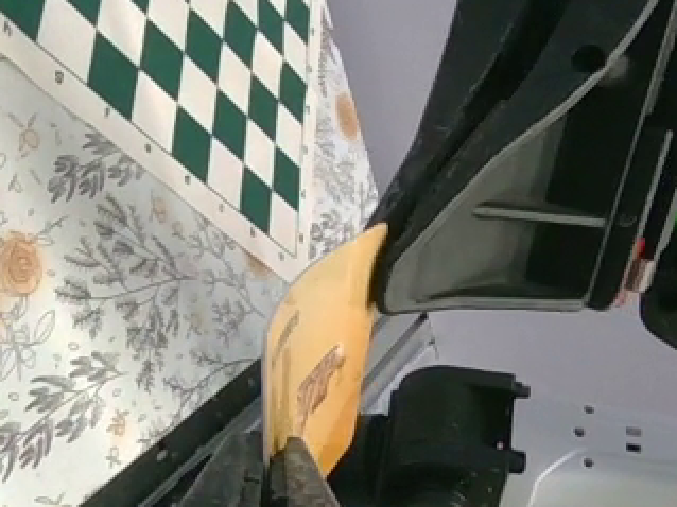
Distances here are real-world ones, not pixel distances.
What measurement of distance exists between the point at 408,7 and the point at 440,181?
621 millimetres

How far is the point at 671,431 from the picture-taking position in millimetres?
512

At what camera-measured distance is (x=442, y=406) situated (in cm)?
52.6

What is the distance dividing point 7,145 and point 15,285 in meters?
0.066

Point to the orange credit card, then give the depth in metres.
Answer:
(321,346), 0.169 metres

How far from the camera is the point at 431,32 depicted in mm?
798

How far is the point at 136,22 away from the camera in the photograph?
0.531m

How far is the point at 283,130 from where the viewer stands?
0.677 m

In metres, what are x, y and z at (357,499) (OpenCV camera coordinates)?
(0.011, 0.148, 0.540)

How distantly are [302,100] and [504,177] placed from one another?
50.8 cm

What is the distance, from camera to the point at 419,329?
33.22 inches

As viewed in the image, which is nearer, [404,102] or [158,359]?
[158,359]

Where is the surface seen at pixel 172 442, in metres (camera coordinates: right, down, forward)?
(-0.091, 0.104, 0.490)

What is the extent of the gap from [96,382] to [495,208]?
28.2cm

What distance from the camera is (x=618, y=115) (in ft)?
0.764

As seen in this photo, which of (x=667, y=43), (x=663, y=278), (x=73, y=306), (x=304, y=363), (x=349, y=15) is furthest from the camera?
(x=349, y=15)

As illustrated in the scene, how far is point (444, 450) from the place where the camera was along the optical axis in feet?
1.657

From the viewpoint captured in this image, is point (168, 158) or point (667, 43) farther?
point (168, 158)
